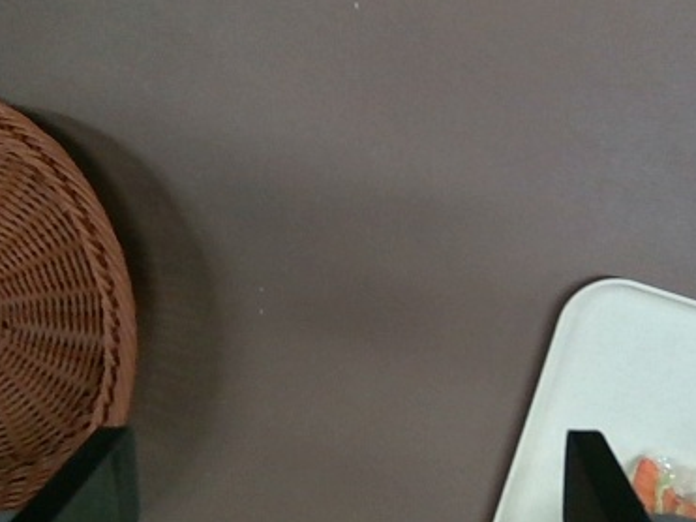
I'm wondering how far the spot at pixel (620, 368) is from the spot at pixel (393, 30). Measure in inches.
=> roughly 9.4 inches
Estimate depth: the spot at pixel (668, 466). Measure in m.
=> roughly 0.419 meters
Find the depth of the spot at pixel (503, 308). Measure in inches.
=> roughly 17.0 inches
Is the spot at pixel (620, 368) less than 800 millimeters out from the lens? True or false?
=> true
